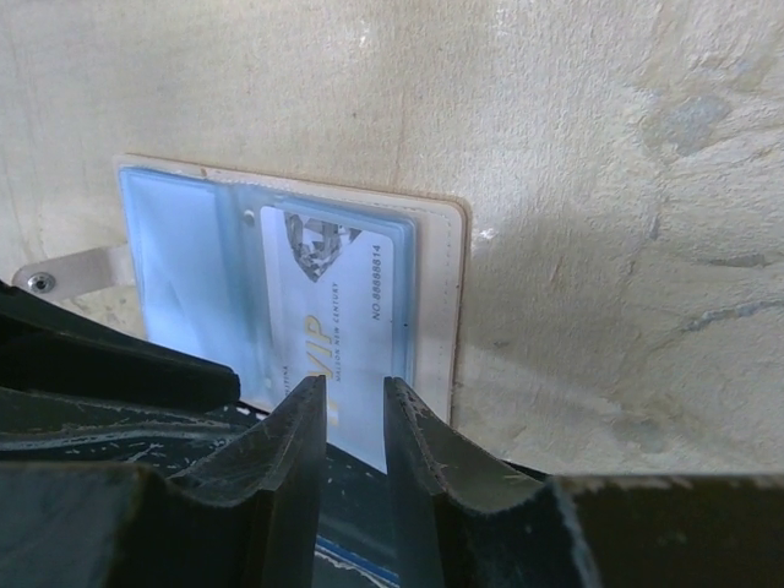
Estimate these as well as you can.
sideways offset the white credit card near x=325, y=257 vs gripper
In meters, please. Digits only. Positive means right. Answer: -0.009
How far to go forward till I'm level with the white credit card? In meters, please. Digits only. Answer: 0.047
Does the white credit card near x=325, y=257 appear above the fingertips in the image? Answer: yes
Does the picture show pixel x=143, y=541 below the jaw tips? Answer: yes
